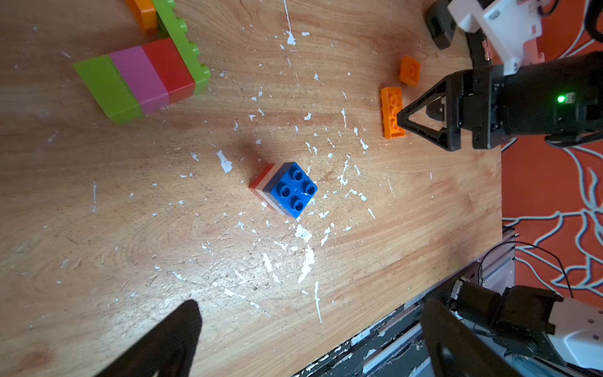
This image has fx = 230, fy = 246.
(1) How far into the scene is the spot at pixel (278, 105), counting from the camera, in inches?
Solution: 9.3 inches.
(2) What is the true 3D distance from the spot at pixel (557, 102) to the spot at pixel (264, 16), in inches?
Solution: 10.6 inches.
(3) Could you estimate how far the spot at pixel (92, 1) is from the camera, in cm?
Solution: 16.2 centimeters.
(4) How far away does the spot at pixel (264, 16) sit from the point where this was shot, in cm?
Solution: 22.3 centimeters.
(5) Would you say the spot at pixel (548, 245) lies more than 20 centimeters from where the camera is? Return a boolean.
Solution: True
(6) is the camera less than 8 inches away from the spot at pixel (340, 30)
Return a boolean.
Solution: False
